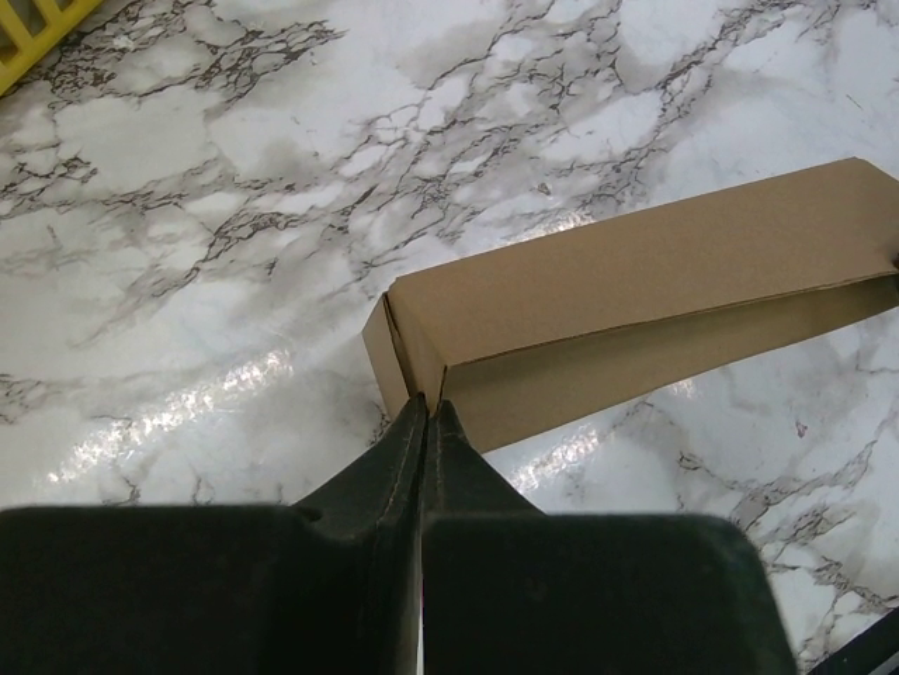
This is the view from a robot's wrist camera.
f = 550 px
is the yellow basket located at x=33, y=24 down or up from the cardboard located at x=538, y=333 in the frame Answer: Up
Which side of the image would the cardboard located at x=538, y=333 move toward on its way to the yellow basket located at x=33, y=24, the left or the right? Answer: Left
